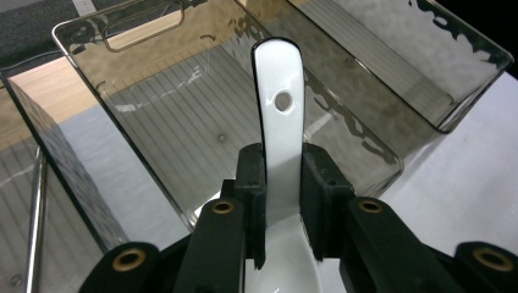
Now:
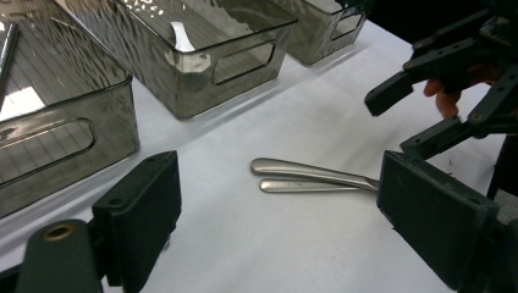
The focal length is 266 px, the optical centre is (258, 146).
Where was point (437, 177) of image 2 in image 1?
on the gripper
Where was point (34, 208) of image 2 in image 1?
out of view
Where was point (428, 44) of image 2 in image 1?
moved
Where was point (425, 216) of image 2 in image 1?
on the gripper
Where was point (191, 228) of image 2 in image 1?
out of view
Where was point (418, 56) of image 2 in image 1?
moved
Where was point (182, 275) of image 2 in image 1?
out of view
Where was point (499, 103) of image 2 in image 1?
moved
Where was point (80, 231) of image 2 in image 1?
on the gripper
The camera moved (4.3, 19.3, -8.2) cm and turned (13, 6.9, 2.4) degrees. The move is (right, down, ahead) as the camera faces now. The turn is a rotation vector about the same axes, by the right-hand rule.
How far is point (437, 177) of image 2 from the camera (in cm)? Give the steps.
Match in image 1: it moves with the camera, so can't triangulate
Depth: about 7.5 cm
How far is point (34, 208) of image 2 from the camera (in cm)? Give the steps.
Match in image 1: out of view, so can't triangulate
Depth: about 18.1 cm
